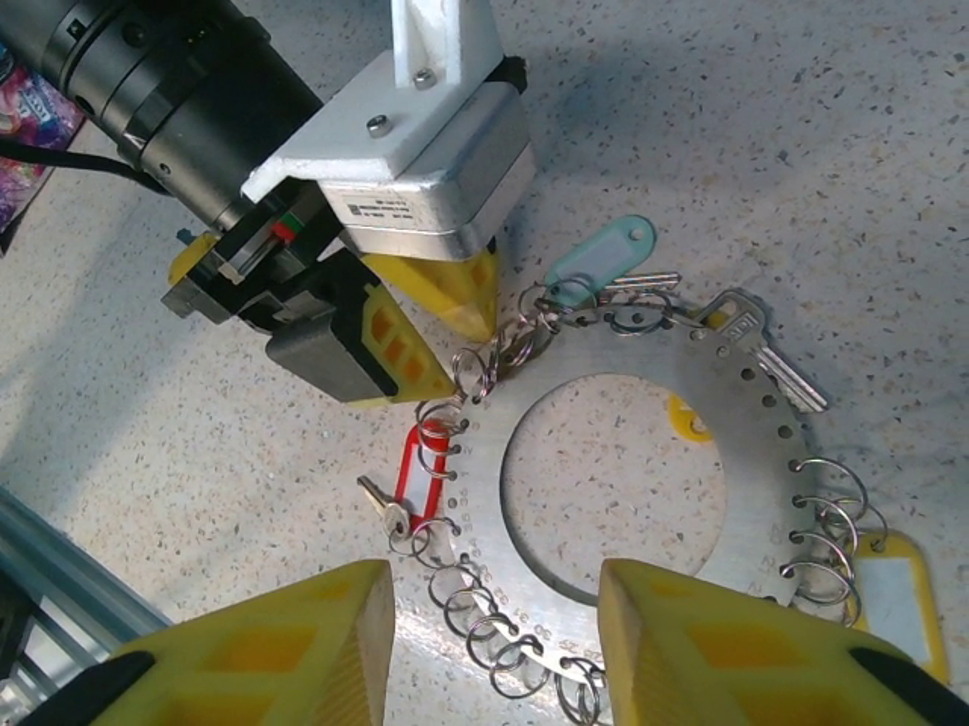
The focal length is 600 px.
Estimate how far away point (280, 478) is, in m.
0.304
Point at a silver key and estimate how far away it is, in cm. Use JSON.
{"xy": [745, 324], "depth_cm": 21.0}
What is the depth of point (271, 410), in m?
0.315
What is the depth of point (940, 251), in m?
0.189
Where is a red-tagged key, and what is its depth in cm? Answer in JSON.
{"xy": [418, 490], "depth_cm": 26.3}
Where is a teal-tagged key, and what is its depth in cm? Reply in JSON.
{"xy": [624, 242], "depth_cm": 23.7}
